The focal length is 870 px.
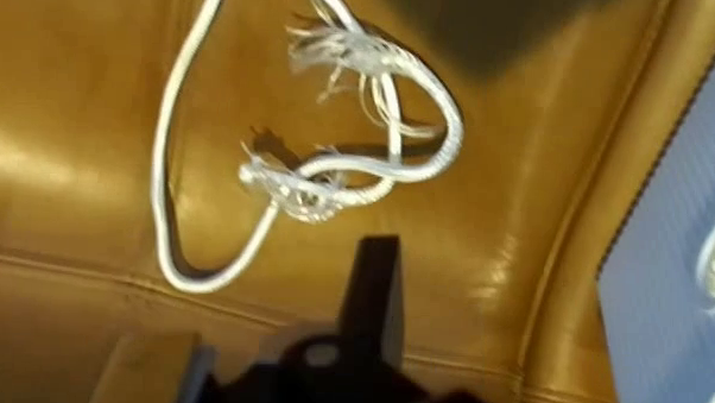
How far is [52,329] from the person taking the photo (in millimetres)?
464

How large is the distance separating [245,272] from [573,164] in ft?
0.594

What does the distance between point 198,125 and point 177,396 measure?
35.2 centimetres

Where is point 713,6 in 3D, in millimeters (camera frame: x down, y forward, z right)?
(-89, 376, 161)

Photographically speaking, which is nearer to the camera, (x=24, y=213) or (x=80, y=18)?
(x=80, y=18)

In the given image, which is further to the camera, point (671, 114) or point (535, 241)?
point (535, 241)

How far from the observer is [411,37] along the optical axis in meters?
0.414

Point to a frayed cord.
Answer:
(354, 44)

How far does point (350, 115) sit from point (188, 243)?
0.113m

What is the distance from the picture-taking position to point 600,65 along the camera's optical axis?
1.325ft

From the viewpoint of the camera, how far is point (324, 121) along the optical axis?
441mm

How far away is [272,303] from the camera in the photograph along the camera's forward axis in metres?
0.473

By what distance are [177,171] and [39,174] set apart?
0.067m

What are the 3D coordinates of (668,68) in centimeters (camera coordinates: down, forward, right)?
(-6.3, 39.4, 14.6)

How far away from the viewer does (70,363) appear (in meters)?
0.453

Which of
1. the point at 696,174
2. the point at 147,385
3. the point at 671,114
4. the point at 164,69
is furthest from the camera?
the point at 164,69

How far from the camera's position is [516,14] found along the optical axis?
1.314 feet

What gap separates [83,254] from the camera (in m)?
0.478
